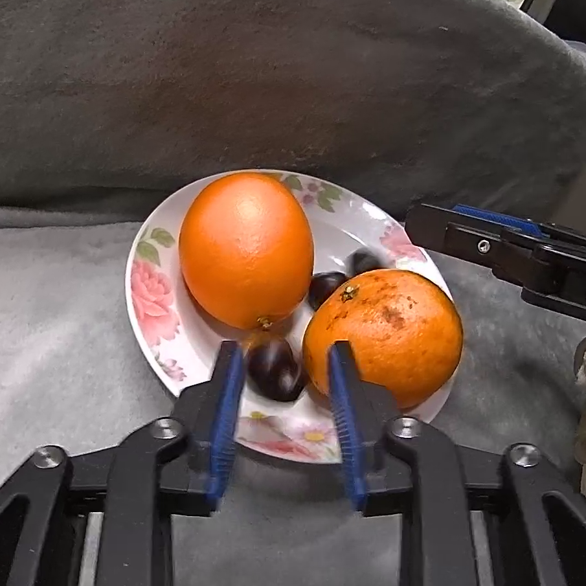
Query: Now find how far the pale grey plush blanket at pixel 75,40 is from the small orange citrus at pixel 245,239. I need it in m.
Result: 0.121 m
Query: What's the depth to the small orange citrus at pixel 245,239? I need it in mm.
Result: 169 mm
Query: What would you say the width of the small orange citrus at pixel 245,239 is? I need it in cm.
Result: 6.2 cm
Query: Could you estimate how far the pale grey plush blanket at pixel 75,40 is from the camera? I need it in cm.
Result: 14.2 cm
